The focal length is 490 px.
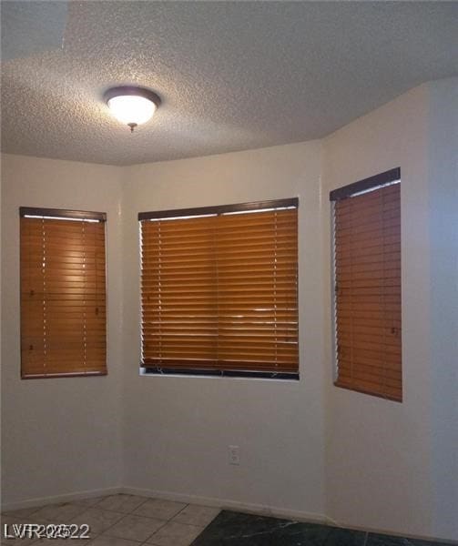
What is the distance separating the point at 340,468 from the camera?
3.06 m

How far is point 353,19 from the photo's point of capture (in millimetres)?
1887

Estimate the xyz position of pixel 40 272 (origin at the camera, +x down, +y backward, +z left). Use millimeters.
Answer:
(-3, -3627, 1409)

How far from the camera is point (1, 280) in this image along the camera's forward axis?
3520 mm

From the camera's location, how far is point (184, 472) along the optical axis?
3604 millimetres

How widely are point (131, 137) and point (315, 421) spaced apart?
7.43 ft

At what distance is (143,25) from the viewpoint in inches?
75.0

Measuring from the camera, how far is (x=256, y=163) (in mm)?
3490

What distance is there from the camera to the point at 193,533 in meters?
3.11

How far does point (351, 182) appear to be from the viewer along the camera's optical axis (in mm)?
3012

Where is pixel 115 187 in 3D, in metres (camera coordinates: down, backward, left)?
(-0.68, -3.86, 0.90)

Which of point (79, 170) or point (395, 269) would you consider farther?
point (79, 170)

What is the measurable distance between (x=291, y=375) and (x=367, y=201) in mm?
1306

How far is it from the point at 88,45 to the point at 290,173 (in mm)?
1699

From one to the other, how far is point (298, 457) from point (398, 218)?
173cm

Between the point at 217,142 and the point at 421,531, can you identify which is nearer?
the point at 421,531

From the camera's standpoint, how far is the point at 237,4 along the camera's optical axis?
1.78 m

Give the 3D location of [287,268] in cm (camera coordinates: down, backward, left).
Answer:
(-3, -338, -41)

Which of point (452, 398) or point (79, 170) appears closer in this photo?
point (452, 398)

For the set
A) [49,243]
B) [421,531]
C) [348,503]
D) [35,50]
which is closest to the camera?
[35,50]

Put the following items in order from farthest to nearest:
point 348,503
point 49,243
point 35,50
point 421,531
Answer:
point 49,243, point 348,503, point 421,531, point 35,50

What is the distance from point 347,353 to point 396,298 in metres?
0.57

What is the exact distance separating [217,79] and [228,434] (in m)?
2.39
